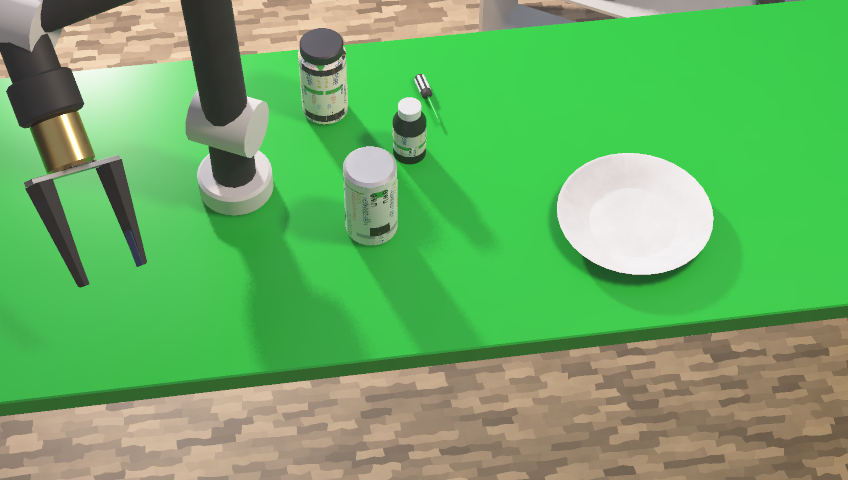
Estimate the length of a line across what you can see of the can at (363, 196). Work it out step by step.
Physical size: about 6.3 cm
Edge pixels: (344, 197), (396, 195)
Size in pixels = sqrt((396 - 344)^2 + (197 - 195)^2) = 52 px
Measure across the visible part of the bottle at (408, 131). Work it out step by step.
Physical size: about 4.1 cm
Edge pixels: (393, 131), (425, 131)
Size in pixels = 425 - 393 = 32 px
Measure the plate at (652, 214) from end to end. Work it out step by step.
Physical size: about 19.6 cm
Edge pixels: (557, 214), (712, 214)
Size in pixels = 712 - 557 = 155 px
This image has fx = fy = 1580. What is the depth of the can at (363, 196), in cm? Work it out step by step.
Distance = focal length * physical size / size in pixels = 1580 * 6.3 / 52 = 191.4 cm
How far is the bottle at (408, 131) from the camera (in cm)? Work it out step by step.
Distance = focal length * physical size / size in pixels = 1580 * 4.1 / 32 = 202.4 cm
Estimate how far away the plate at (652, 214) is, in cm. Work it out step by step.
Distance = focal length * physical size / size in pixels = 1580 * 19.6 / 155 = 199.8 cm
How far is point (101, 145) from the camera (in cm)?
209.4
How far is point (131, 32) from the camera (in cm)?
335.0
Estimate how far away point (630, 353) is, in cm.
285.9
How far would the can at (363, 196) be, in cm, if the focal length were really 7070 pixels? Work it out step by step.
Distance = focal length * physical size / size in pixels = 7070 * 6.3 / 52 = 856.6 cm
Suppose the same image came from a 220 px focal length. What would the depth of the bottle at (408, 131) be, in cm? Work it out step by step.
Distance = focal length * physical size / size in pixels = 220 * 4.1 / 32 = 28.2 cm
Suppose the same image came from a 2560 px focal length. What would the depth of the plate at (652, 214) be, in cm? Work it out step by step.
Distance = focal length * physical size / size in pixels = 2560 * 19.6 / 155 = 323.7 cm
